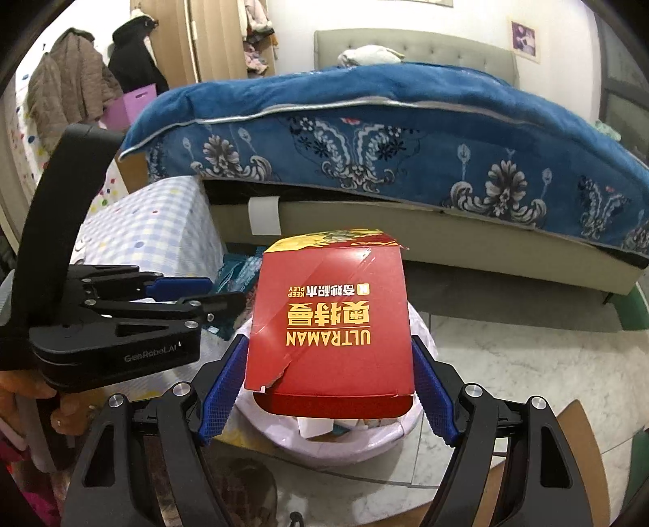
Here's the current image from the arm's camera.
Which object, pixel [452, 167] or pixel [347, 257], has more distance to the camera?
Pixel [452, 167]
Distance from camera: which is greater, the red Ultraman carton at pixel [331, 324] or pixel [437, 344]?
Pixel [437, 344]
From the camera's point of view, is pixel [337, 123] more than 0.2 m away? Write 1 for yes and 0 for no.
1
